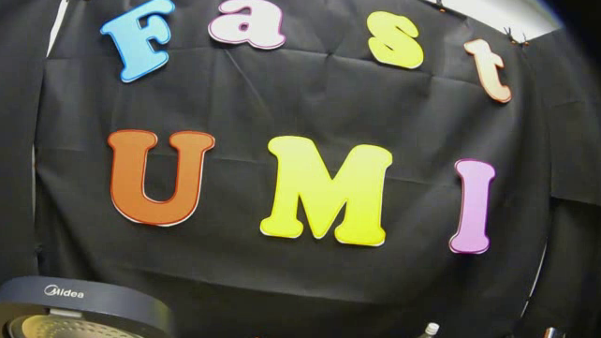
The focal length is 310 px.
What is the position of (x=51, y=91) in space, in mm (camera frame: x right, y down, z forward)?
(-722, -325, 666)

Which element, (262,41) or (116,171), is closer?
(116,171)

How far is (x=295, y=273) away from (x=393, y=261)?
0.27 meters

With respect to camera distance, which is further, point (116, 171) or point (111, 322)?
point (116, 171)

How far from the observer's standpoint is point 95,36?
2.382 feet

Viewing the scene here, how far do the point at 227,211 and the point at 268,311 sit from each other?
32.5cm

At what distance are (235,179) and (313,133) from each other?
246 mm

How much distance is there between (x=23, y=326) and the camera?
0.527ft

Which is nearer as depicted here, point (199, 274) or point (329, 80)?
point (199, 274)

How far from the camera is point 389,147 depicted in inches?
31.58

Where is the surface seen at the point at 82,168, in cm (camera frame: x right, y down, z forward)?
(-60.4, -2.5, 68.3)

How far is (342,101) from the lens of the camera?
79.4 centimetres

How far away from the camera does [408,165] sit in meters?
0.80

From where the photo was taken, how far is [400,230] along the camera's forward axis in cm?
76.6

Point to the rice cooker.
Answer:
[80, 325]

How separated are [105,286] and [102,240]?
2.040ft

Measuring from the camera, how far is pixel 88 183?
0.68 m

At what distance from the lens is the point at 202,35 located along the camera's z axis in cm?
76.6
